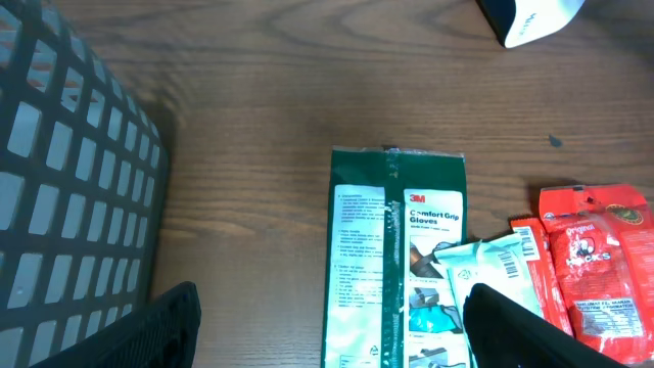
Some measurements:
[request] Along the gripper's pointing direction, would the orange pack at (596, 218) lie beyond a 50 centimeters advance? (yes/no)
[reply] no
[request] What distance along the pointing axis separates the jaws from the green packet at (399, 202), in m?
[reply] 0.219 meters in the pointing direction.
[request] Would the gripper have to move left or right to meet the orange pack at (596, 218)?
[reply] Right, judging by the image.
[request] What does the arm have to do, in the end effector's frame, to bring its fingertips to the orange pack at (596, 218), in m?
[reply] It's 0.248 meters right, 0.091 meters down and 0.190 meters forward in the gripper's frame.
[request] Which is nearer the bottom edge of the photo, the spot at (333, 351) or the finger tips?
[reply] The spot at (333, 351) is closer to the bottom edge than the finger tips.
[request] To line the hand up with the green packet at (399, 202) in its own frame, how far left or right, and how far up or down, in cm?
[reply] Move 6.9 centimeters right and 9.0 centimeters down.
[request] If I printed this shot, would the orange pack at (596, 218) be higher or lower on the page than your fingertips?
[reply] In the shot, the orange pack at (596, 218) appears higher than the fingertips.
